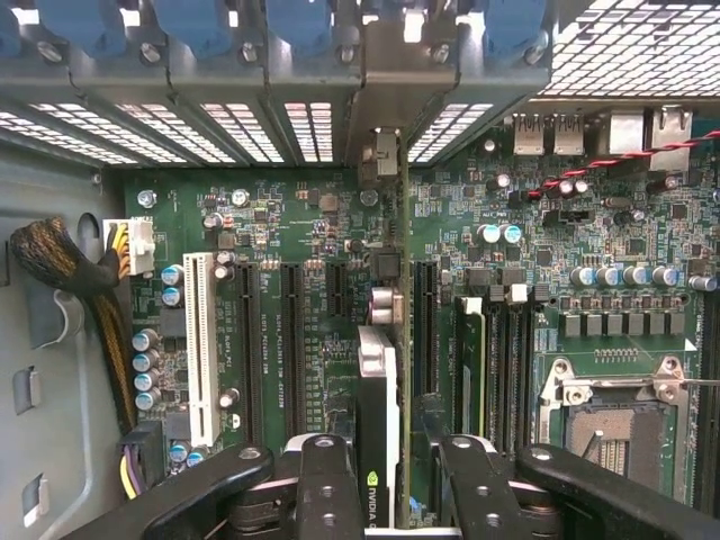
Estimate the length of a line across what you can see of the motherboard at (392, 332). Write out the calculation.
Real span ≈ 27.4 cm
Edge pixels: (136, 354), (705, 306)
Span in the image = √((705 - 136)² + (354 - 306)²) = 571 px
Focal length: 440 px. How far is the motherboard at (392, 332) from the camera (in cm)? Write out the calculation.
Distance from the camera = focal length × real span / span in the image = 440 × 27.4 / 571 = 21.1 cm
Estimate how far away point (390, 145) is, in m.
0.137
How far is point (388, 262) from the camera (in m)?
0.147
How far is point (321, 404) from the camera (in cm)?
21.0
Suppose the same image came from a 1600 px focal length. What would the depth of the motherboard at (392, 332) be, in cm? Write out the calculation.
Distance from the camera = focal length × real span / span in the image = 1600 × 27.4 / 571 = 76.8 cm
